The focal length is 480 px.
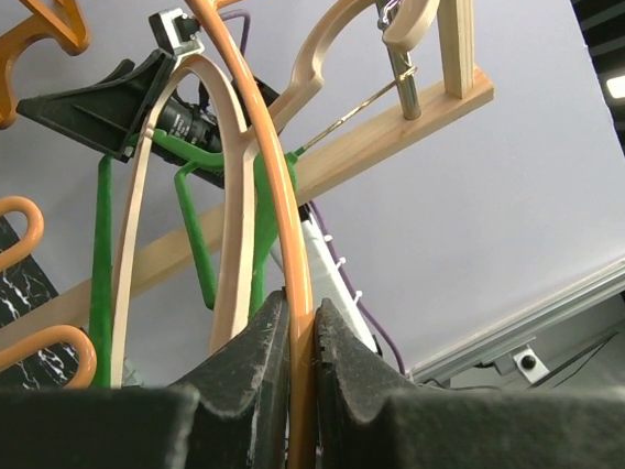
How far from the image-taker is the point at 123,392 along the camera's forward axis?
3.3 cm

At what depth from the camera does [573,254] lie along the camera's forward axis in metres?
0.82

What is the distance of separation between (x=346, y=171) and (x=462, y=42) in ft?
0.32

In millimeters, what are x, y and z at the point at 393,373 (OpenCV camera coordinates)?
(14, 23, 79)

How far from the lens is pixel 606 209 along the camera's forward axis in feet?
2.64

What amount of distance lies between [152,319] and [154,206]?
0.687ft

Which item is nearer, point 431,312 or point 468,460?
point 468,460

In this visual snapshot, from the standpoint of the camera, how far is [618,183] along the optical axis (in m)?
0.80

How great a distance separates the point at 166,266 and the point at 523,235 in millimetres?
690

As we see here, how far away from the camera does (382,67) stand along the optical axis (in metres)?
0.76

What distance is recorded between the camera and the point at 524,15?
74.4cm

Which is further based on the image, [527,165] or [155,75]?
[527,165]

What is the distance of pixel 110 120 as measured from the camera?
1.317ft

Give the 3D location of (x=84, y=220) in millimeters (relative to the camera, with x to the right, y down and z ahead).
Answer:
(-388, -23, 801)

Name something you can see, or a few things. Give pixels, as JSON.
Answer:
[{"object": "green hanger", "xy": [103, 271]}, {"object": "beige wooden hanger", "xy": [241, 227]}, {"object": "thin orange hanger", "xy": [275, 161]}]

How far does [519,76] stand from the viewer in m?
0.76

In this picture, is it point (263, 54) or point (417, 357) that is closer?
point (263, 54)

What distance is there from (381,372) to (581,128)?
84.1 cm
